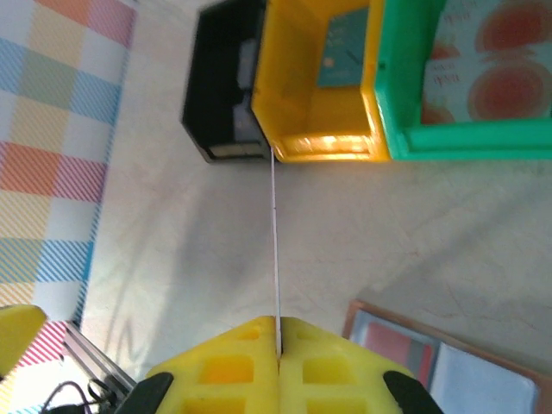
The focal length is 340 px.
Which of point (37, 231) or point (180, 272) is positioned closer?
point (180, 272)

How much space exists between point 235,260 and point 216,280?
0.144 ft

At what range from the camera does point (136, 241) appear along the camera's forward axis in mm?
586

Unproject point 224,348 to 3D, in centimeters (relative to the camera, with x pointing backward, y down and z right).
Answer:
(-7.3, 3.0, -1.0)

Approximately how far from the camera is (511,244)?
246mm

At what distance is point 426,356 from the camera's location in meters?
0.262

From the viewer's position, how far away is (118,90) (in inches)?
29.34

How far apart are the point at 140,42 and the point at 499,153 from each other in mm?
686

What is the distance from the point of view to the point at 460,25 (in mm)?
278

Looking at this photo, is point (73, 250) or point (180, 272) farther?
point (73, 250)

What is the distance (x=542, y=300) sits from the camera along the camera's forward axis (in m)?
0.231

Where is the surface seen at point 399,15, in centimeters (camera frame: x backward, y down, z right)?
(-24.7, -14.2, 9.4)

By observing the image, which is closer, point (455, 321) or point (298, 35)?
point (455, 321)

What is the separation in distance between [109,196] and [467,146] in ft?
2.089

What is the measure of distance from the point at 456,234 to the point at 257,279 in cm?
21.9

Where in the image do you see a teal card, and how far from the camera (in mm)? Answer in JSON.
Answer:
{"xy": [345, 39], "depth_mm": 347}

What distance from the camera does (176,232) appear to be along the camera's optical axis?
51.4 cm

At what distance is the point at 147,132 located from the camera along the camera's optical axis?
61.3 centimetres
